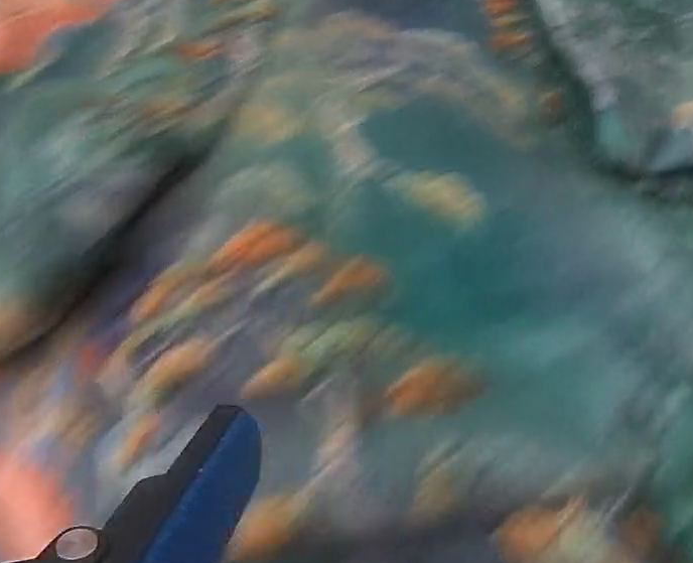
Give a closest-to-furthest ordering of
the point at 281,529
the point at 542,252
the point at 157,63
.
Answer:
the point at 281,529 < the point at 542,252 < the point at 157,63

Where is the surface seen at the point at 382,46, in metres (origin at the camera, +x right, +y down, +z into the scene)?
(0.014, -0.109, 0.273)

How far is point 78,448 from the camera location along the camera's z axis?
8.12 inches

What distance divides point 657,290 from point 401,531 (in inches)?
4.94

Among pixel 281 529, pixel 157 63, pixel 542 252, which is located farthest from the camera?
pixel 157 63

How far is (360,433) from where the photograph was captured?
0.593 ft

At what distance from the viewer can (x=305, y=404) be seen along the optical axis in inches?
7.37

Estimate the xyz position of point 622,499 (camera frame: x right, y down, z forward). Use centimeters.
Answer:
(7.9, 6.7, 16.3)

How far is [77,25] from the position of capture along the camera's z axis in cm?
32.0

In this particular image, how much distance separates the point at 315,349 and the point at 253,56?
145 millimetres

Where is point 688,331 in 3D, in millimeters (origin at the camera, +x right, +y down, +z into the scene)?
(119, 19, 193)

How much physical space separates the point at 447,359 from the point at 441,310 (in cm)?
1.8

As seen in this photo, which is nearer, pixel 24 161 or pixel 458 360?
pixel 458 360

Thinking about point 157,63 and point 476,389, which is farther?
point 157,63

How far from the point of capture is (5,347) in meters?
0.217

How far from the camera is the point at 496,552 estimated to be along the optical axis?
0.158 meters

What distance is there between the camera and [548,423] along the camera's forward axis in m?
0.179

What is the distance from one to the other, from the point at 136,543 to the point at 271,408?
0.110 m

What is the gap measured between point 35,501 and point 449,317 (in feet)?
0.553

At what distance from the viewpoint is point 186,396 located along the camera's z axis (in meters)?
0.197

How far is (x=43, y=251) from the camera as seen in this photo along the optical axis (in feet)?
0.734

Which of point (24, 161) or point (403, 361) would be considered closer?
point (403, 361)

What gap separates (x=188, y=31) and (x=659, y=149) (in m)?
0.231
